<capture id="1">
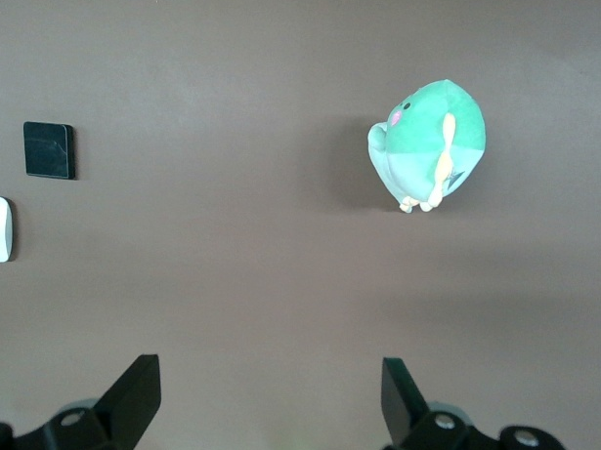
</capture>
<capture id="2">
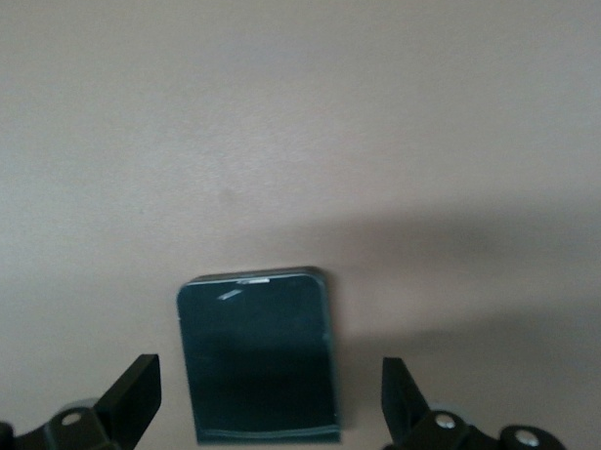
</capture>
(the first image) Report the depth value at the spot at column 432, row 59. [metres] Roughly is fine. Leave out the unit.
0.53

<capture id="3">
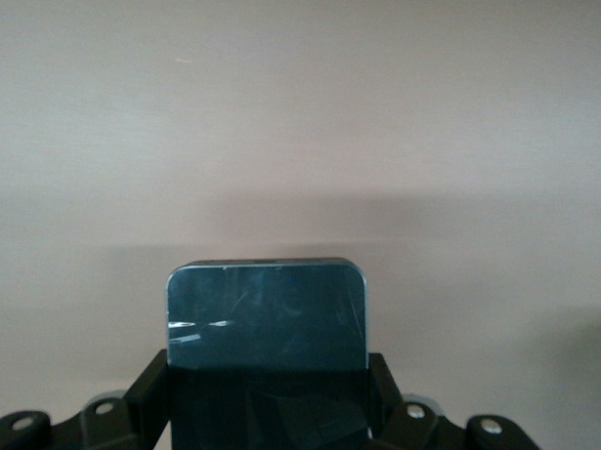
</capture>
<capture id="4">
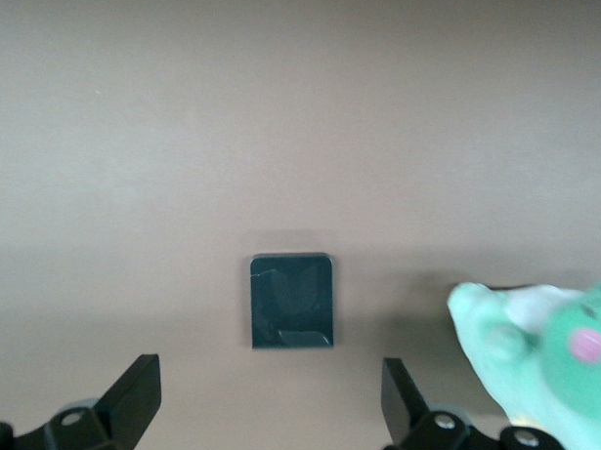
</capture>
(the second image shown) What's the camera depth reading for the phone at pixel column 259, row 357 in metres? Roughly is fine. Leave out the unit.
0.18

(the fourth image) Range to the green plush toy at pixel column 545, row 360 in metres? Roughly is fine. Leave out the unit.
0.23

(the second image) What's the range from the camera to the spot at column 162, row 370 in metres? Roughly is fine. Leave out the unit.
0.20

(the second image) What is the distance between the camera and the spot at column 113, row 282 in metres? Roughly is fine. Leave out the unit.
0.20

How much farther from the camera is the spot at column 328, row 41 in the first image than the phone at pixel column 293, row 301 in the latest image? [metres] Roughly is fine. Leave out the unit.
0.20

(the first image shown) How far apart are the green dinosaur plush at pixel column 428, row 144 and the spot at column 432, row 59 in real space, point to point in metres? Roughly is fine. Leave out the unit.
0.22

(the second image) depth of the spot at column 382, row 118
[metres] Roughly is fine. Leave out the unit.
0.18

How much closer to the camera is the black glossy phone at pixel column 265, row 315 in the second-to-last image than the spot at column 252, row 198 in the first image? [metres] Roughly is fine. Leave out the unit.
0.45

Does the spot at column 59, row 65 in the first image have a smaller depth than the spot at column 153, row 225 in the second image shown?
no

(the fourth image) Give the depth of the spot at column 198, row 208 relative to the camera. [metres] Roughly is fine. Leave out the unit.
0.34

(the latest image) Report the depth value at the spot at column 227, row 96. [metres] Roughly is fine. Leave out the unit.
0.34

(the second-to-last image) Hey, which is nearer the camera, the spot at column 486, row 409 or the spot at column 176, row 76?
spot at column 176, row 76

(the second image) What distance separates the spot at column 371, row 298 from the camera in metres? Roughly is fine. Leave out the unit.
0.18

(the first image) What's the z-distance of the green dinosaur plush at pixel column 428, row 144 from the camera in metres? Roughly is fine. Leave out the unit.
0.38

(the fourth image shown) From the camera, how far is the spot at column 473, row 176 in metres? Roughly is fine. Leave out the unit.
0.35

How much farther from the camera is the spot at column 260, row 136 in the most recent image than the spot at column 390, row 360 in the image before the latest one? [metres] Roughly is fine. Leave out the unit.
0.08

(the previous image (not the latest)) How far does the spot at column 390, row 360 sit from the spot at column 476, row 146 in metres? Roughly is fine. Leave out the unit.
0.15

